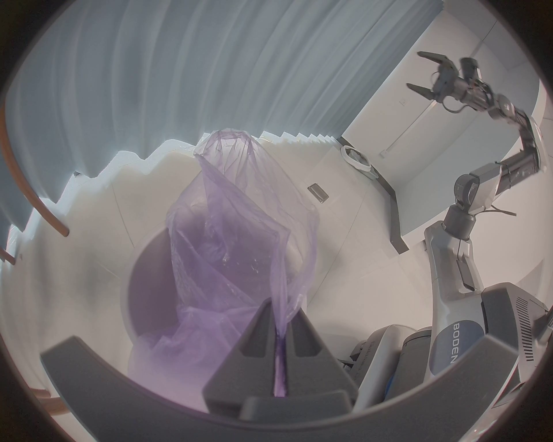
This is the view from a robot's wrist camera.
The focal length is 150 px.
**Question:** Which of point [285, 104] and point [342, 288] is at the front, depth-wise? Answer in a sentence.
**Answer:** That would be point [342, 288].

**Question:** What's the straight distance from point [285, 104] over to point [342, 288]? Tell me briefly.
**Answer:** Best guess: 1001 millimetres.

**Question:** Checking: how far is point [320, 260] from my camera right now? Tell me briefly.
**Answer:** 561 millimetres from the camera.

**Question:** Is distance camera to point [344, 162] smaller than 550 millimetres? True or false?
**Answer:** False.

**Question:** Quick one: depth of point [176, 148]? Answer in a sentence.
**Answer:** The camera is 537 millimetres from point [176, 148].

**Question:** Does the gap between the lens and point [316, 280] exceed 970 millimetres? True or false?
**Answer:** False.

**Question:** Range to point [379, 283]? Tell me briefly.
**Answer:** Maybe 651 millimetres.

